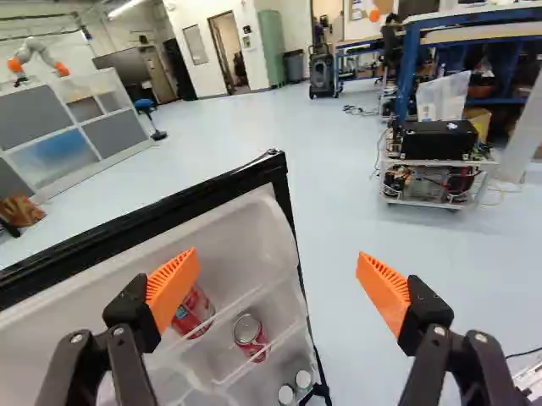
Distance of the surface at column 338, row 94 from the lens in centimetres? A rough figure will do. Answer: 436 cm
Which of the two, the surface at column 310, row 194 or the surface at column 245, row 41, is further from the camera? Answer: The surface at column 245, row 41
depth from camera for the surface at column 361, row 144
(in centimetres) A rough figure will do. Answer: 225 cm
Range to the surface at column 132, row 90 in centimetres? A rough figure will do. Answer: 700 cm
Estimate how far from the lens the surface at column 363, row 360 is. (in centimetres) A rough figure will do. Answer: 73 cm
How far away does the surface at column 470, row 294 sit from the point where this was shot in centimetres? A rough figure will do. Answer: 85 cm
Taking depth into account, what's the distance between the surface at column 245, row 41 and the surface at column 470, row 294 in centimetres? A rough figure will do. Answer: 770 cm
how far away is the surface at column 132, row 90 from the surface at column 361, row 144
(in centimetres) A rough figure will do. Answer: 849 cm
